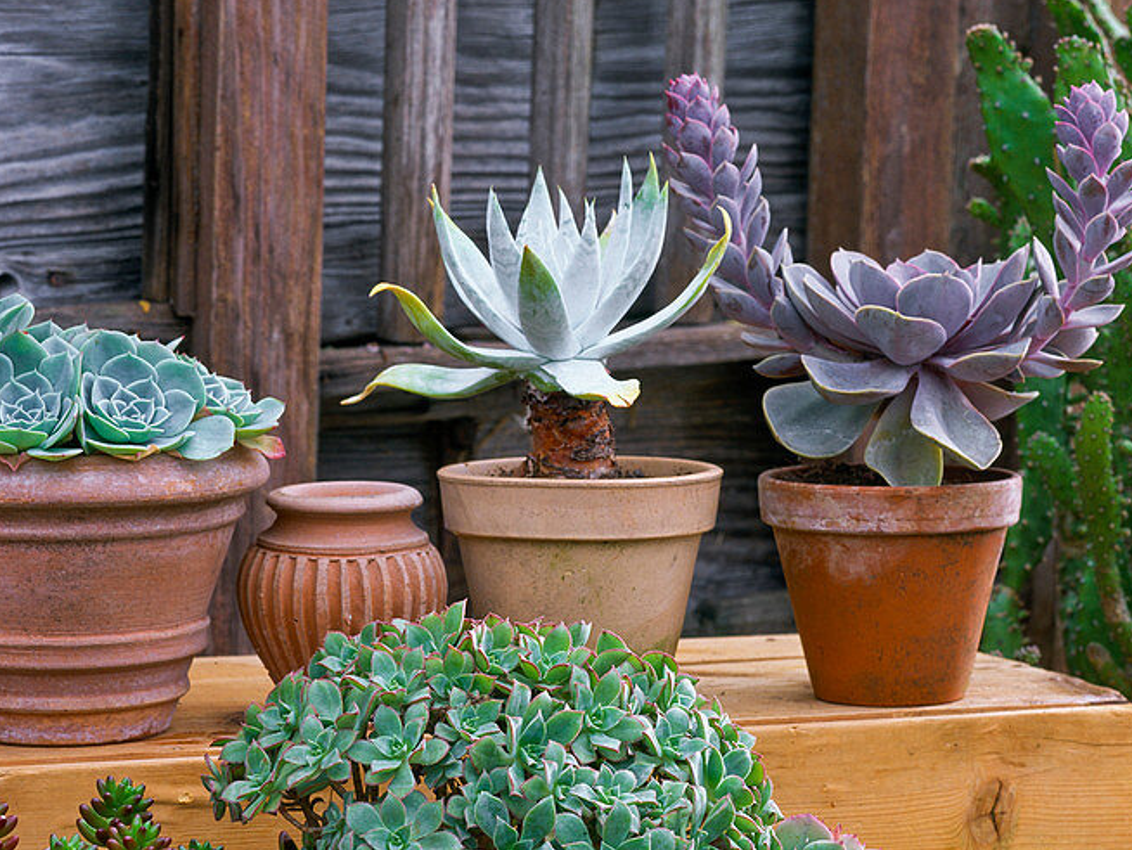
Operator: What's the span of the echeveria rosette @ [546, 298] along its longest direction?
Robot: 0.21 m
Operator: How much distance separates the camera from the wooden crate @ [859, 769]?
Robot: 1.55 m
Operator: how far between the small terracotta pot @ [66, 584] and the wooden crate @ [859, 769]
Robot: 0.42 m
